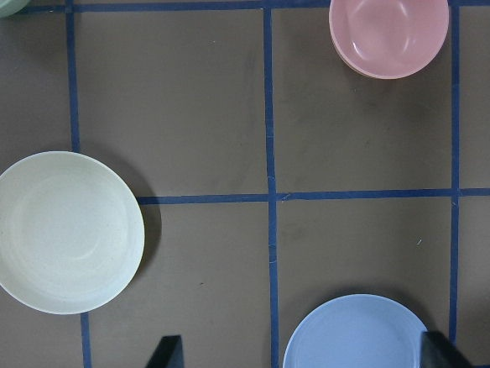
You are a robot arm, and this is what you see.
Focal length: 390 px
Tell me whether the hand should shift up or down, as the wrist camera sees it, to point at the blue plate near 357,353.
down

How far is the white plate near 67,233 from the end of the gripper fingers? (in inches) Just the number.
17.0

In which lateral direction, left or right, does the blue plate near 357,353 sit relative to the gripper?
right

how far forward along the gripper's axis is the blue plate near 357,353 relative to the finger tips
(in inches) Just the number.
13.5

